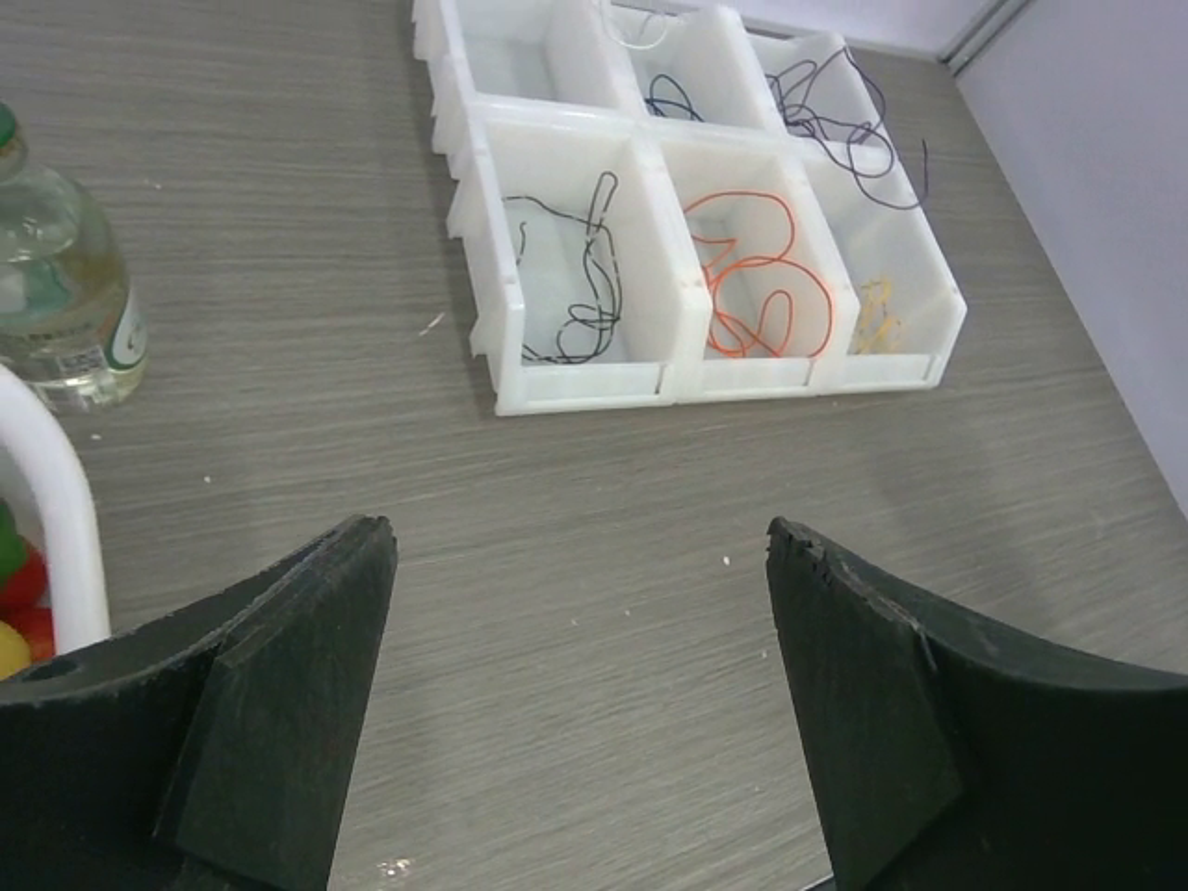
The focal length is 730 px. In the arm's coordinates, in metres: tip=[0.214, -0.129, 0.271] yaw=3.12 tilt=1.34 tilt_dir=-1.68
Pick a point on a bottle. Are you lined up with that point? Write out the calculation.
Bottle: at (71, 325)
Spot straight below the gripper: (399, 695)
Offset right in the image ~ -0.159 m
Offset up in the image ~ 0.125 m
Image right, in the arm's axes = (cos(yaw), sin(yaw)) = (cos(3.12), sin(3.12)) = (-1.000, 0.022)
Image up, in the arm's axes = (-sin(yaw), cos(yaw)) = (-0.022, -1.000)
Move = offset right * image right + offset up * image up = -0.159 * (-1.000, 0.022) + 0.125 * (-0.022, -1.000) = (0.156, -0.128) m
New position = tip + move = (0.214, -0.129) + (0.156, -0.128) = (0.370, -0.257) m
Distance to move = sqrt(0.156**2 + (-0.128)**2) = 0.202 m
Lined up (within 0.02 m)? 0.202 >= 0.02, so no
